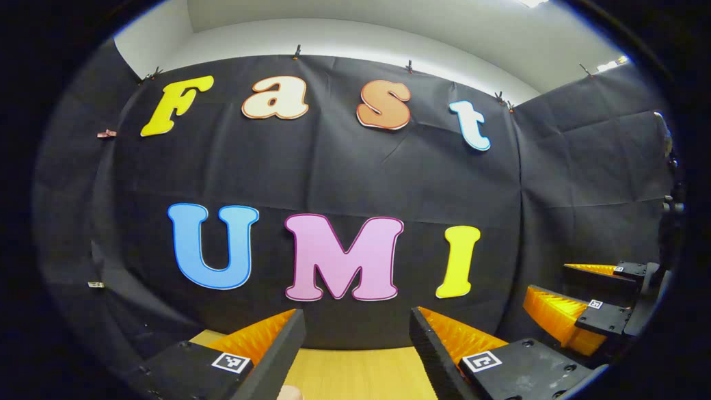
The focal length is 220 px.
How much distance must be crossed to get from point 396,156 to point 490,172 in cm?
39.9

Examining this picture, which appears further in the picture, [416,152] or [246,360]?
[416,152]

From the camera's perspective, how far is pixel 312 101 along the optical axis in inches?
27.63

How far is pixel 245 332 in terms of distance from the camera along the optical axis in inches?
3.42

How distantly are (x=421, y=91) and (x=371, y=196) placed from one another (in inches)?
21.27

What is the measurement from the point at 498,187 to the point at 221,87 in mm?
1220

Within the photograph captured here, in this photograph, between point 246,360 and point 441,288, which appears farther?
point 441,288

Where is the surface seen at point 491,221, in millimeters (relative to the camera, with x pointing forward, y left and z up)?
(723, -516, -85)

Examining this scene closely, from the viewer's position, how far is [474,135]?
78.5 cm

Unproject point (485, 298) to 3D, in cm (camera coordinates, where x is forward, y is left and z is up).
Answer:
(68.8, -51.6, -43.9)

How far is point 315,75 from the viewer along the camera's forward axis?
2.362 ft

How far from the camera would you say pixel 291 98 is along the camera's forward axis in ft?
2.289

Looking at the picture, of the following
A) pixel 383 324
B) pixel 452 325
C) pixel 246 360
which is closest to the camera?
pixel 246 360

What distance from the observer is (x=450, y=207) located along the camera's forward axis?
27.87 inches

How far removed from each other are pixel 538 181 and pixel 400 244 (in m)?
0.737

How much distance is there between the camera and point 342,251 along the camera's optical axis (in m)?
0.644

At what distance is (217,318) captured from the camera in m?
0.585

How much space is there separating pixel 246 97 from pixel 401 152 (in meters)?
0.625

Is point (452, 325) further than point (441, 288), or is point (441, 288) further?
point (441, 288)

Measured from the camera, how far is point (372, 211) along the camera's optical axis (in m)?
0.678

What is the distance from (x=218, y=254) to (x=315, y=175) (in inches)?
17.20

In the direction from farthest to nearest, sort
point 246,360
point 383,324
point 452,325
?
point 383,324 → point 452,325 → point 246,360

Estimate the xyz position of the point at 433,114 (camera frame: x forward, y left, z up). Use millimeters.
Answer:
(758, -296, 378)
